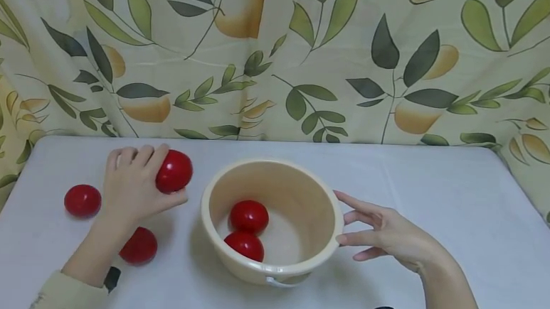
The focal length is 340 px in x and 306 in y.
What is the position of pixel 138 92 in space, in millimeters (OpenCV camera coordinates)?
(-255, -130, 604)

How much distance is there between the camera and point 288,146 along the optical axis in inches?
30.49

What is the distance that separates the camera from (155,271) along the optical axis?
56.0 centimetres

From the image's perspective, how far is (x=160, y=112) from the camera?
65.5 centimetres

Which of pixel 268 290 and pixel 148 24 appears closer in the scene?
pixel 148 24

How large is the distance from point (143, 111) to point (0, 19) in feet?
1.002

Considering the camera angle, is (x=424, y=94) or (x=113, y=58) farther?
(x=424, y=94)

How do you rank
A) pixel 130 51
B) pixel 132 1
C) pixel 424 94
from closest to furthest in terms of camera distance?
pixel 132 1
pixel 130 51
pixel 424 94

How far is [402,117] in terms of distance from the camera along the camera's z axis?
74.7cm

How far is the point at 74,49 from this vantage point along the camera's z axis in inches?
20.82

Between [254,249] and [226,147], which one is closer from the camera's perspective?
[254,249]

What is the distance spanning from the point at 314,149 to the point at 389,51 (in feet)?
0.900

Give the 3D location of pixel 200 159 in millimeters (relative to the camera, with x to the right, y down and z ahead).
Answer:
(-150, 14, 686)

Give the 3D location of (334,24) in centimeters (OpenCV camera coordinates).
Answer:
(8.9, -22.0, 54.1)

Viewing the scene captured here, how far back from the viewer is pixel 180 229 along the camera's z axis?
0.599 metres

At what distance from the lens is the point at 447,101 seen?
703 millimetres

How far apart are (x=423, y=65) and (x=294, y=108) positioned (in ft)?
0.738

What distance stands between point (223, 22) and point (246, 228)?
379mm

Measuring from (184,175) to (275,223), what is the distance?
8.86 inches

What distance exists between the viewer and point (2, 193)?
58.6 cm

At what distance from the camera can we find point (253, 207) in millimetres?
623

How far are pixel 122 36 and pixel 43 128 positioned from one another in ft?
1.228

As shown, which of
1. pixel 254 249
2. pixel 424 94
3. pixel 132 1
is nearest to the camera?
pixel 132 1
